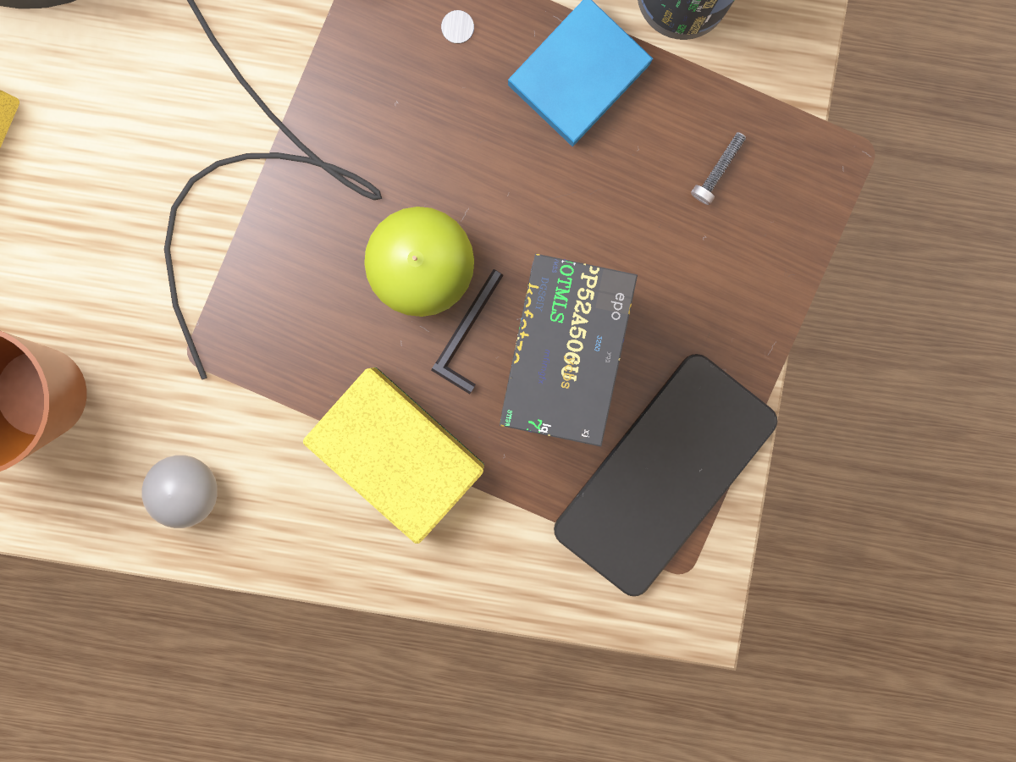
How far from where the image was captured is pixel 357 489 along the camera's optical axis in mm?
789

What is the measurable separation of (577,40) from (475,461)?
28.3 cm

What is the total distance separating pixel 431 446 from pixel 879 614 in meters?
0.944

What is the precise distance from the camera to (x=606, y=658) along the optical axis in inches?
60.56

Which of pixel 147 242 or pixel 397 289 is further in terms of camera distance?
pixel 147 242

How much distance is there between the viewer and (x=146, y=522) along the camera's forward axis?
0.828 m

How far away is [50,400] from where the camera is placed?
726 mm

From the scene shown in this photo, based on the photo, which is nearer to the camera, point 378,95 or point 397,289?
point 397,289

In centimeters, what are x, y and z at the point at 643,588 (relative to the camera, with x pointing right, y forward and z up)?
(9.1, 81.9, -14.0)

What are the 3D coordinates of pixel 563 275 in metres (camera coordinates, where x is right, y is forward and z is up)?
(0.031, 0.679, 0.059)

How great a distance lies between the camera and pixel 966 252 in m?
1.518

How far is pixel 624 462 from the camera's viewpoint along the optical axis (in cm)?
81.6

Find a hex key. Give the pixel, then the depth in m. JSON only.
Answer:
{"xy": [462, 333], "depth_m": 0.814}

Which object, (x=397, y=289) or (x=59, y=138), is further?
(x=59, y=138)

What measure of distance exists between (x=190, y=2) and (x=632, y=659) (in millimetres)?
1015

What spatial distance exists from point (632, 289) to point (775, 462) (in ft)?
2.964

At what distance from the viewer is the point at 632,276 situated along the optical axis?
0.678 metres

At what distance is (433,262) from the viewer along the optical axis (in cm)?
75.6
